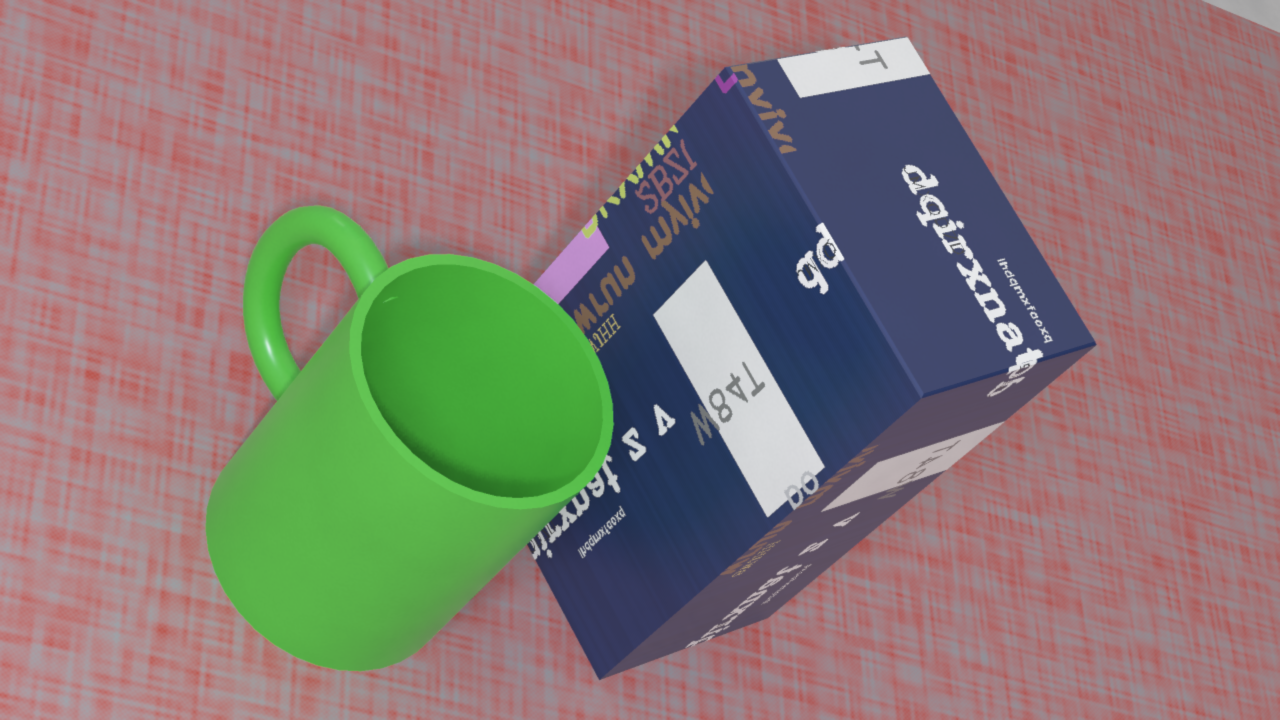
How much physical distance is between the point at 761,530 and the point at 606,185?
0.651ft

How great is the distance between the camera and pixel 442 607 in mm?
665

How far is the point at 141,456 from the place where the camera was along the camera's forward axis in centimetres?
68.7

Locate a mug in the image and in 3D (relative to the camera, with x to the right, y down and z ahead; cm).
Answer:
[349,491], at (-7.0, 3.2, 62.9)

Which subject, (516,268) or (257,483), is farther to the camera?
(516,268)

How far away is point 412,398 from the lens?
701 mm

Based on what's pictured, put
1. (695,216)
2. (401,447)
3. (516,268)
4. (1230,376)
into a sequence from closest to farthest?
(401,447) → (695,216) → (516,268) → (1230,376)

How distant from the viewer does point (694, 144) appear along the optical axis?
654 mm

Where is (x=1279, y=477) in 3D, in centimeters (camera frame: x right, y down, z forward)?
(22.7, 4.2, 92.7)

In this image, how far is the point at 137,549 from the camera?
67.1cm

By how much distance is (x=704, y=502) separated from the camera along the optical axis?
677mm

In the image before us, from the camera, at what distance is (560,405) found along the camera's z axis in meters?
0.670

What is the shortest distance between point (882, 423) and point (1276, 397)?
1.212ft

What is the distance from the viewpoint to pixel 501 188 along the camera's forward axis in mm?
806

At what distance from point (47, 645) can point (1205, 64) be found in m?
0.576

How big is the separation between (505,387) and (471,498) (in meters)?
0.073

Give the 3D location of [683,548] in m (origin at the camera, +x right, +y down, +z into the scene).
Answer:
(0.011, 0.050, 0.687)

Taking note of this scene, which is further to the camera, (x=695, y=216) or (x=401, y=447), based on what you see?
(x=695, y=216)
